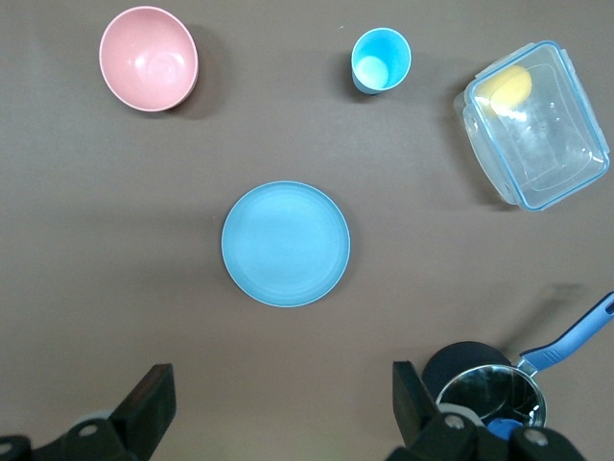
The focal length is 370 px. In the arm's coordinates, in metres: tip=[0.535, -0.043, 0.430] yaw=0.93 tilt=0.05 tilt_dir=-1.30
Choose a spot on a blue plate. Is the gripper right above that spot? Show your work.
Blue plate: at (286, 243)
Spot straight below the gripper: (308, 226)
Gap right in the image ≈ -0.036 m
Gap up in the image ≈ -0.027 m
Image right, in the arm's axes = (cos(yaw), sin(yaw)) = (cos(0.93), sin(0.93)) = (0.598, 0.802)
Image up, in the arm's axes = (-sin(yaw), cos(yaw)) = (-0.802, 0.598)
Move = gap right × image right + gap up × image up = -0.036 × (0.598, 0.802) + (-0.027) × (-0.802, 0.598) = (0.000, -0.045) m
Goal = tip + move = (0.535, -0.043) + (0.000, -0.045) = (0.535, -0.088) m
Distance to move = √(0.000² + (-0.045)²) = 0.045 m
Lined up (within 0.02 m)? 0.045 ≥ 0.02, so no
